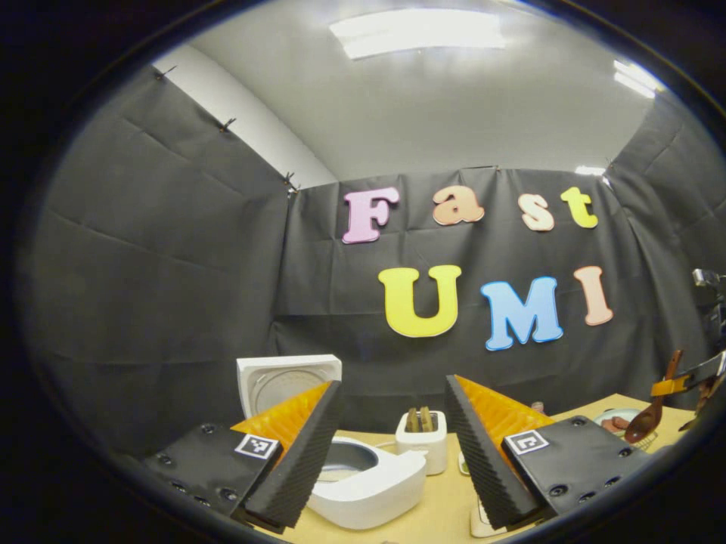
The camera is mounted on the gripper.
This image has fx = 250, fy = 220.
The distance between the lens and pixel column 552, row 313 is 30.9 inches.
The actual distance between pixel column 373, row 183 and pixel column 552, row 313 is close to 47.2 inches.
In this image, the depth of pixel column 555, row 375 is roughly 26.9 inches.
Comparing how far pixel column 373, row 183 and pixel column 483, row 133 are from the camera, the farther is pixel column 483, row 133.
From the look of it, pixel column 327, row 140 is 97.5 inches from the camera.
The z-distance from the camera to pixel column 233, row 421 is 28.4 inches.
